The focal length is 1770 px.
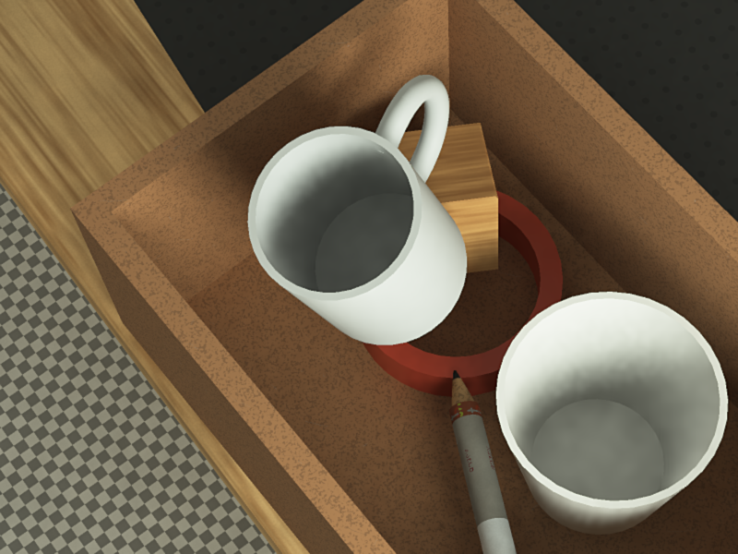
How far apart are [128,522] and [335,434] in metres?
0.80

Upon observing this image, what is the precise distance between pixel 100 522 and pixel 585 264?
84.2cm

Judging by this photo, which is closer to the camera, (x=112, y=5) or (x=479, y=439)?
(x=479, y=439)

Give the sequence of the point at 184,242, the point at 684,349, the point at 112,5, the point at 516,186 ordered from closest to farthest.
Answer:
the point at 684,349, the point at 184,242, the point at 516,186, the point at 112,5

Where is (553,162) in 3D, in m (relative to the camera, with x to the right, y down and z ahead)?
(0.082, -0.051, 0.788)

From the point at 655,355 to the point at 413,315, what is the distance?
113mm

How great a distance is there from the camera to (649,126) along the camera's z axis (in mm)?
853

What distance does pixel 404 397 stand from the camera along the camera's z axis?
79.9 centimetres

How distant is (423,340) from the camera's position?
2.657ft

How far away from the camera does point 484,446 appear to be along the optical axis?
29.57 inches

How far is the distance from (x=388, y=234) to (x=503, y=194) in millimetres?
92

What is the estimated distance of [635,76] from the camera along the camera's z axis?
2.835 ft

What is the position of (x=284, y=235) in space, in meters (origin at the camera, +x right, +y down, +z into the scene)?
(-0.033, -0.016, 0.701)

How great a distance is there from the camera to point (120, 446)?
1.59m

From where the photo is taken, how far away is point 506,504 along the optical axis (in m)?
0.78

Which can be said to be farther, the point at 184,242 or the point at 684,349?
the point at 184,242

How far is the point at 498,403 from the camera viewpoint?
27.76 inches
